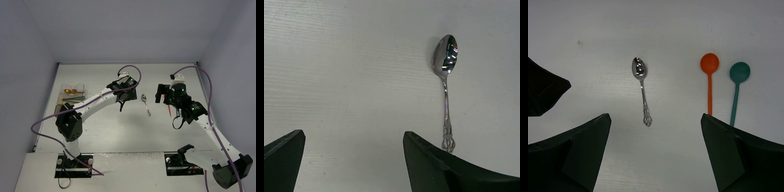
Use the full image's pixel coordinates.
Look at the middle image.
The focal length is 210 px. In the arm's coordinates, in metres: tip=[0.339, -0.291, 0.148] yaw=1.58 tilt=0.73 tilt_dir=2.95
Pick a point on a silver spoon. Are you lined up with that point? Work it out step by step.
Silver spoon: at (445, 95)
Spot straight below the gripper: (341, 107)
Error right in the image ≈ 0.141 m
Error up in the image ≈ 0.015 m
Image right, in the arm's axes = (cos(yaw), sin(yaw)) = (cos(1.58), sin(1.58)) = (-0.009, 1.000)
Image up, in the arm's axes = (-sin(yaw), cos(yaw)) = (-1.000, -0.009)
Move = error right * image right + error up * image up = 0.141 * (-0.009, 1.000) + 0.015 * (-1.000, -0.009) = (-0.016, 0.141) m
Target = tip + move = (0.339, -0.291) + (-0.016, 0.141) = (0.323, -0.150) m
Distance to move = sqrt((-0.016)^2 + 0.141^2) = 0.142 m
Lined up (within 0.02 m)? 0.142 >= 0.02, so no
